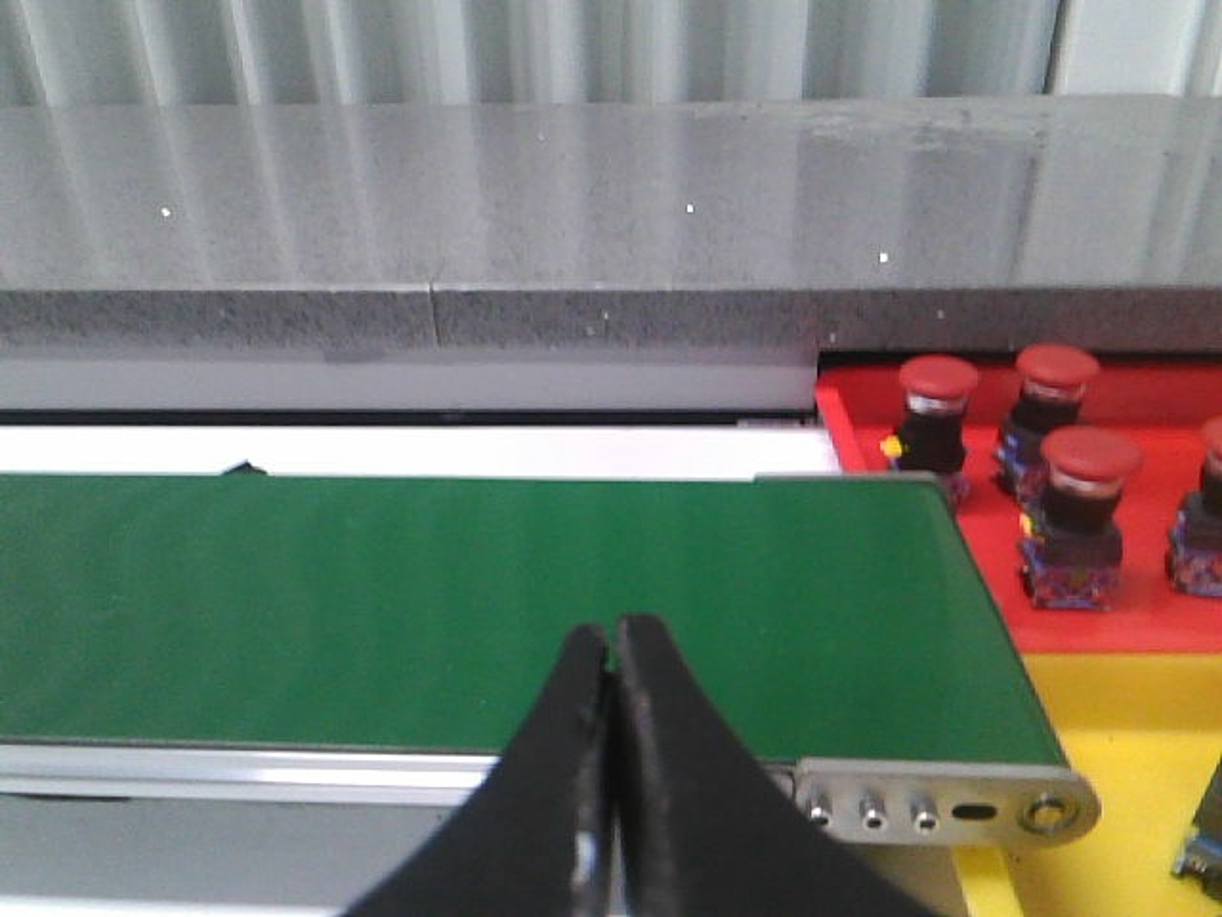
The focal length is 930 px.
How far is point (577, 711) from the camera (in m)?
0.090
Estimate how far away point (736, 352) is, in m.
0.547
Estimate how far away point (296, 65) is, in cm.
107.6
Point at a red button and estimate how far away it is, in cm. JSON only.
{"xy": [1051, 363], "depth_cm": 45.9}
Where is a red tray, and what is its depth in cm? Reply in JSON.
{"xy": [1159, 402], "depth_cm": 53.5}
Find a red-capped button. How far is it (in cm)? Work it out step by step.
Location: (940, 377)
Edge pixels: (900, 378), (978, 378)
Span in pixels = 978 - 900 = 78 px
Real span ≈ 3.6 cm
Distance from the camera = focal length * real span / span in pixels = 930 * 3.6 / 78 = 42.9 cm
